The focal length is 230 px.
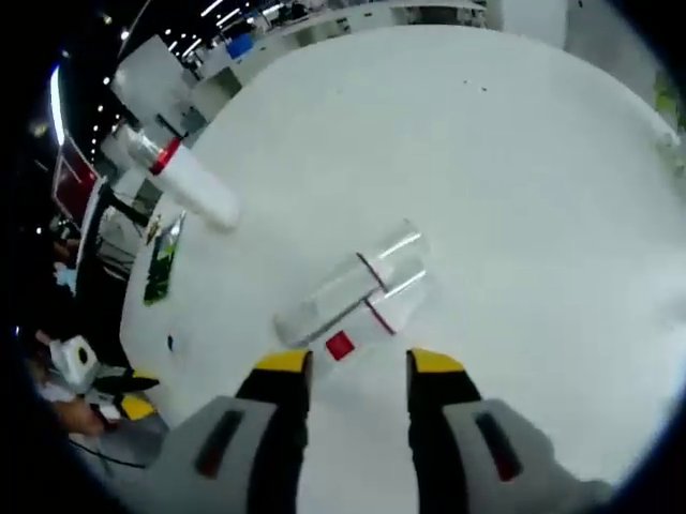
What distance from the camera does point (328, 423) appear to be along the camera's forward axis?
0.132 metres

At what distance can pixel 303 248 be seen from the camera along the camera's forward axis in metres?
0.197

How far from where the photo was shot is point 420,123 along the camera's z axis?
22.1 centimetres

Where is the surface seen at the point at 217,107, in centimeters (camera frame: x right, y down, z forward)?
(-216.6, -222.2, 244.2)

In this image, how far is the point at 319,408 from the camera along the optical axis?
0.456 feet

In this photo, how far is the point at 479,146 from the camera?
0.188 meters

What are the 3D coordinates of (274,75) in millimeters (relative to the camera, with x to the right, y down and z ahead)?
(-246, -527, 487)

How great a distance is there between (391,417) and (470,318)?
89mm

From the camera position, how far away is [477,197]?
0.553ft

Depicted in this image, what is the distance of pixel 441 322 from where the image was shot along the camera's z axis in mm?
142

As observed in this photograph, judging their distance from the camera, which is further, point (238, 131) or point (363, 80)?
point (238, 131)

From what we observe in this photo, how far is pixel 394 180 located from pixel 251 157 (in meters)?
0.231

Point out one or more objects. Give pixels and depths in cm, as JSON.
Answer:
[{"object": "desk", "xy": [515, 161], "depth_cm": 17.0}]

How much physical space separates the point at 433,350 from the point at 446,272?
5.7 centimetres

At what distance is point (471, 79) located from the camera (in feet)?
0.784

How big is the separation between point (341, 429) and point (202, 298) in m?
0.208

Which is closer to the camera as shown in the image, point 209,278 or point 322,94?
point 209,278

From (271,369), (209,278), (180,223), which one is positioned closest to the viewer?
(271,369)
